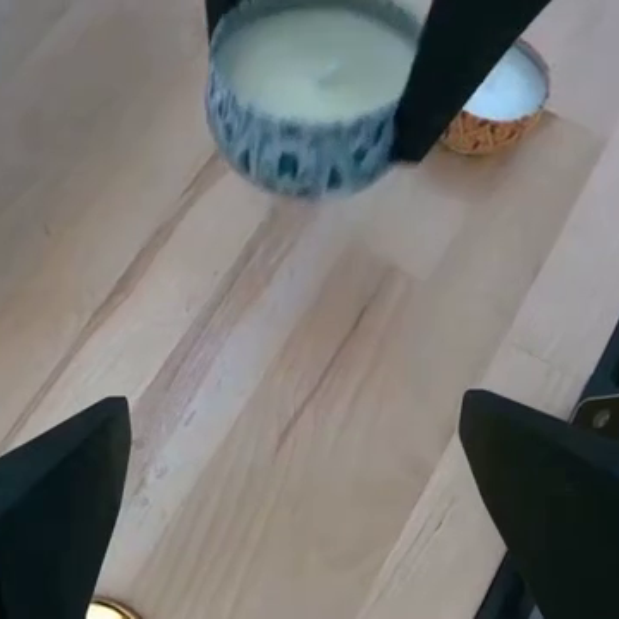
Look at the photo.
How far is the blue-patterned cup at (313, 160) in front of your fingers, counting only the direction they point?
A) 10 centimetres
B) 5 centimetres
B
pointing at the candle at (313, 62): required horizontal and vertical move
A) right: 1 centimetre / up: 7 centimetres
B) right: 1 centimetre / down: 7 centimetres
A
The blue-patterned cup at (313, 160): does the gripper go up or down in its camera picture to point straight at it?
A) down
B) up
B
After a 3 centimetres push forward along its pointing axis, is the end effector still shy of the candle at (313, 62)?
A) Yes
B) No
A
